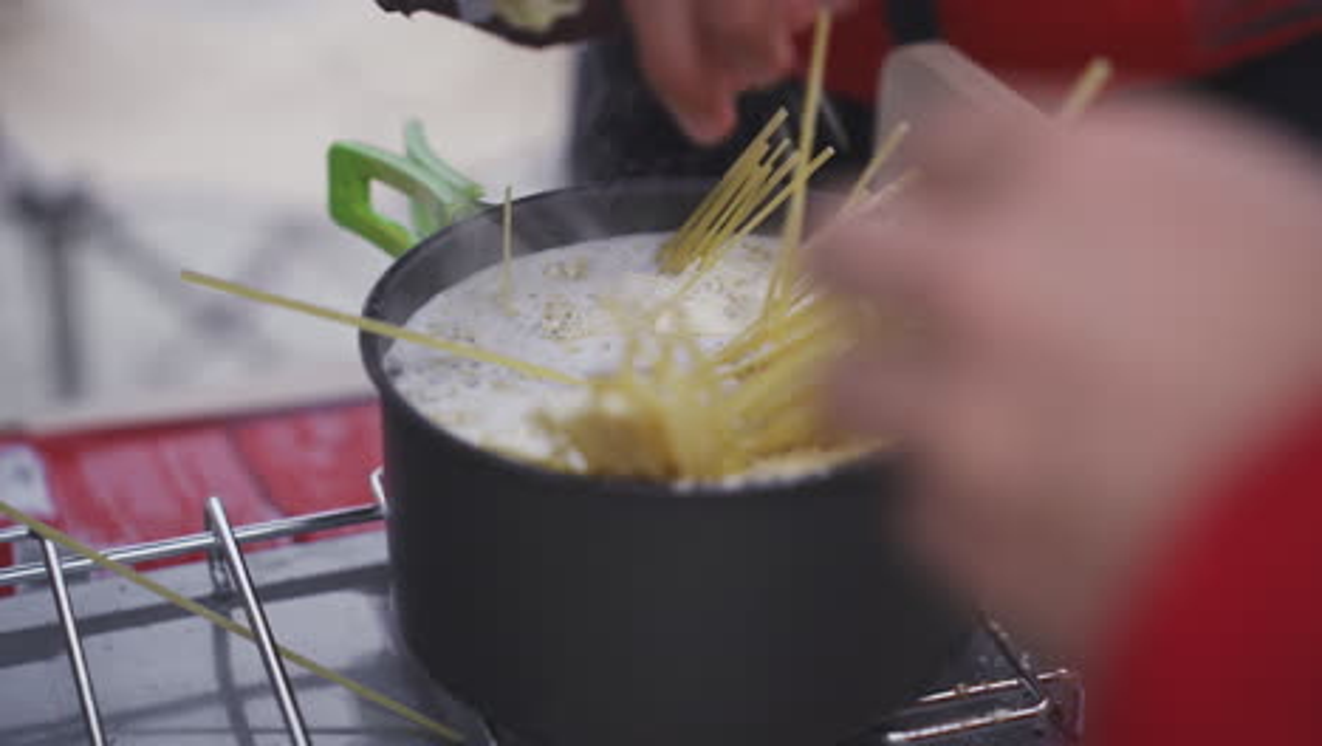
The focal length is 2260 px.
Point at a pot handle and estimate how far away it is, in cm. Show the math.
Location: (408, 179)
Endpoints: (329, 182), (484, 204)
Apparent size = √((484 - 329)² + (204 - 182)²) = 157 px
True size ≈ 5.6 cm
Depth = focal length × true size / apparent size = 2260 × 5.6 / 157 = 80.6 cm
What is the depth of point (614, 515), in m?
0.64
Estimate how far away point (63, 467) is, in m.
1.02
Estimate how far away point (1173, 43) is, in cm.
99.6
